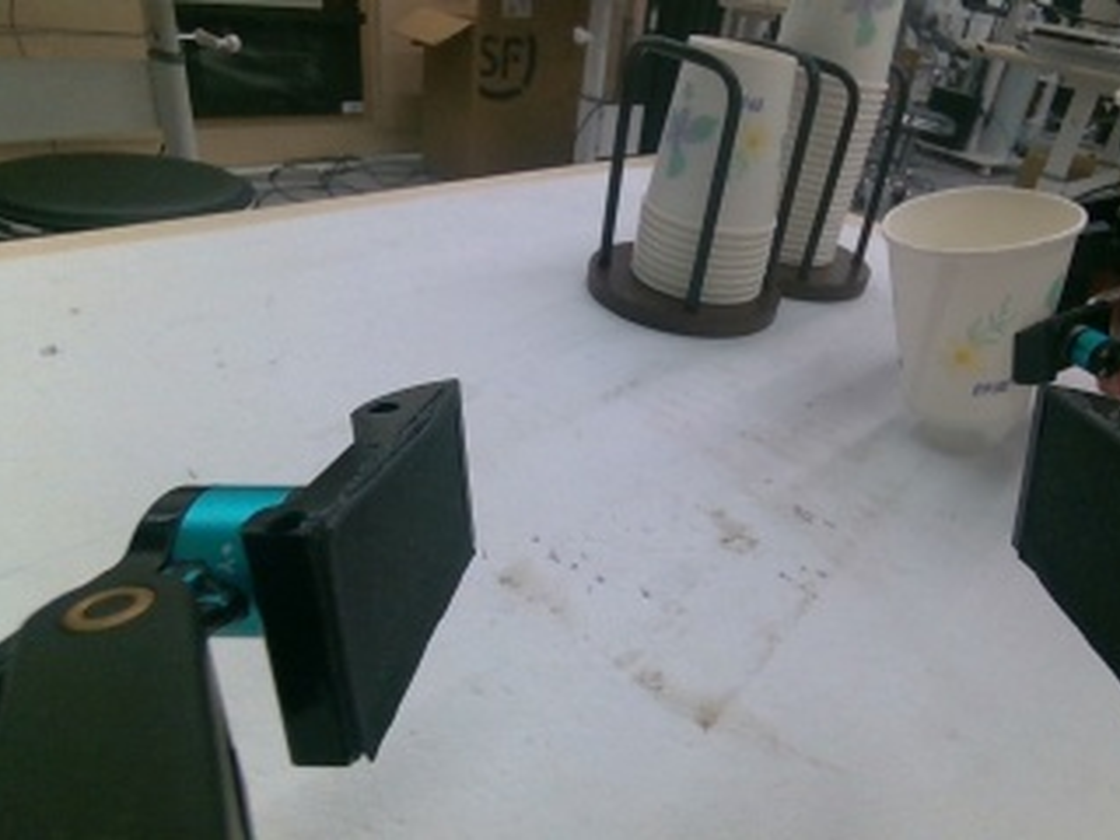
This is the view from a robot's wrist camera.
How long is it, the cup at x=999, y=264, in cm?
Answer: I'd say 10.9 centimetres.
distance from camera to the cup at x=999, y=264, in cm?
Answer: 28.0 centimetres or so.
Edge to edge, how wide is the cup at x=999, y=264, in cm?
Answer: About 5.9 centimetres across.
